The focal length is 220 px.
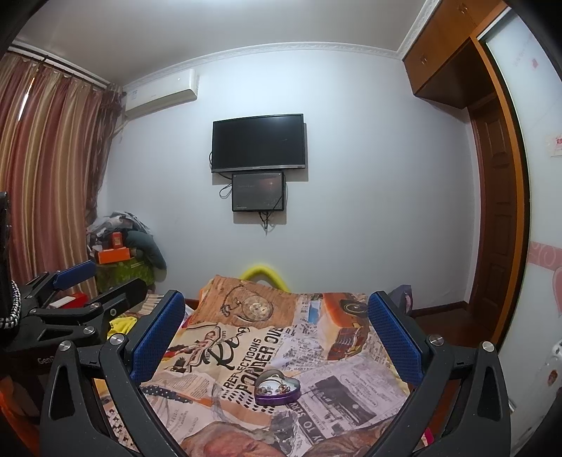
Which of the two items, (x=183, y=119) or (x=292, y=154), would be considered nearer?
(x=292, y=154)

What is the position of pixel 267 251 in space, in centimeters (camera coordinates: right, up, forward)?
(-4.9, -14.7, 169.1)

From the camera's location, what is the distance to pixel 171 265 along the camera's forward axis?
5.924 ft

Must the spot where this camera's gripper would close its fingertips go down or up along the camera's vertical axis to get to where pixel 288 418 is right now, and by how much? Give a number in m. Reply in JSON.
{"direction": "down", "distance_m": 0.320}

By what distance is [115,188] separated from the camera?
1814mm

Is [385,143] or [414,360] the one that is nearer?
[414,360]

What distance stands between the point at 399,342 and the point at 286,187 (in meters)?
1.591

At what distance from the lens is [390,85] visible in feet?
4.657

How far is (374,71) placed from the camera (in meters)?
1.422

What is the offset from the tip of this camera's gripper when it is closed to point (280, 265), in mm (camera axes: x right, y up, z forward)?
(51, -224, 1561)

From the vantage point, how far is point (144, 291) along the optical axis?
136 mm

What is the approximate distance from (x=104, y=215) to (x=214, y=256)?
1399 millimetres

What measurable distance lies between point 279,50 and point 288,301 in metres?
2.090

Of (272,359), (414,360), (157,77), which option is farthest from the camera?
(157,77)

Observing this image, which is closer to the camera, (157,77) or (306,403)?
(306,403)

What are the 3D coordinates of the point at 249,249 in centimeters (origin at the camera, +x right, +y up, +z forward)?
(-19.1, -13.3, 170.7)

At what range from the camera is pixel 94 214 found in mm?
1661

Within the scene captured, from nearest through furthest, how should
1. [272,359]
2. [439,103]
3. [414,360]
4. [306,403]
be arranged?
[414,360]
[306,403]
[272,359]
[439,103]

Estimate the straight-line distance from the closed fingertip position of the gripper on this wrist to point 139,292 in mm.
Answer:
98

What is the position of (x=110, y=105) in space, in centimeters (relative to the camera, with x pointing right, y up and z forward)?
(-173.0, 134.6, 151.3)

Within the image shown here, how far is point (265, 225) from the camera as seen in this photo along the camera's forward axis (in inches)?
65.83

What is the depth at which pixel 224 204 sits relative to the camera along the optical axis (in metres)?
1.695

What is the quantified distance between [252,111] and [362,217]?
1232 millimetres

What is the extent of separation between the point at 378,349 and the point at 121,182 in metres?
2.434

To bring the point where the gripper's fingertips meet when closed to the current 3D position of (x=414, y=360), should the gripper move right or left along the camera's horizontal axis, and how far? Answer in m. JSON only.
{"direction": "right", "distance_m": 0.059}

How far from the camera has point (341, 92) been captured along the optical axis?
4.893ft

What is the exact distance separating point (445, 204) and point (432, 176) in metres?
0.275
